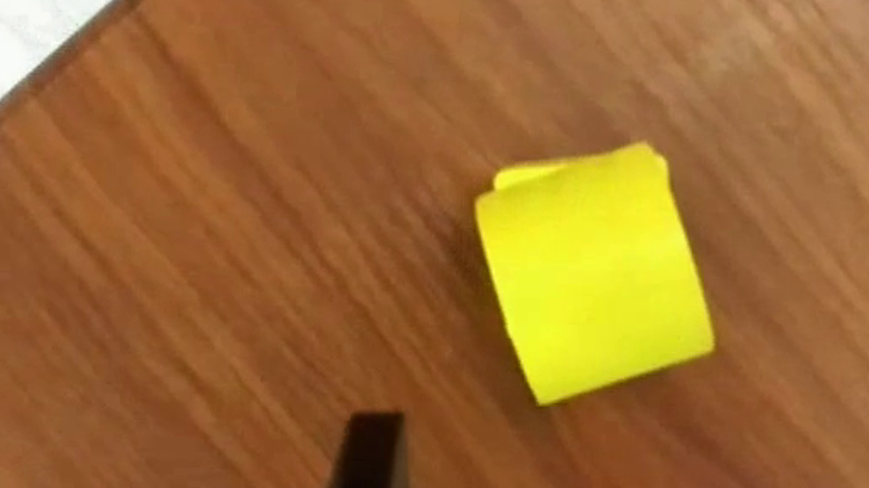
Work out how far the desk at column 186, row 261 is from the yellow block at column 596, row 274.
9.2 cm or so.
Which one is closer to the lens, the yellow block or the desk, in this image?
The yellow block sits closer.
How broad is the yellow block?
I'd put it at 3.0 cm.
